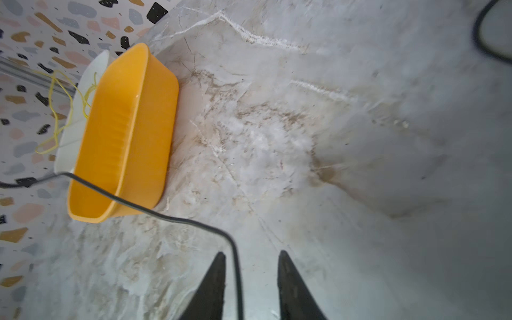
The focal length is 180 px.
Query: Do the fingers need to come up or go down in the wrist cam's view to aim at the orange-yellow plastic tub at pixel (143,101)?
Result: up
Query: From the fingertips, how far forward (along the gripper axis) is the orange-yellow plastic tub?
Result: about 179 mm
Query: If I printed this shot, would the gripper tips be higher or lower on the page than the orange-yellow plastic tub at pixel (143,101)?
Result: lower
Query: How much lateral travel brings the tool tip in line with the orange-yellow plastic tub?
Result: left: 138 mm
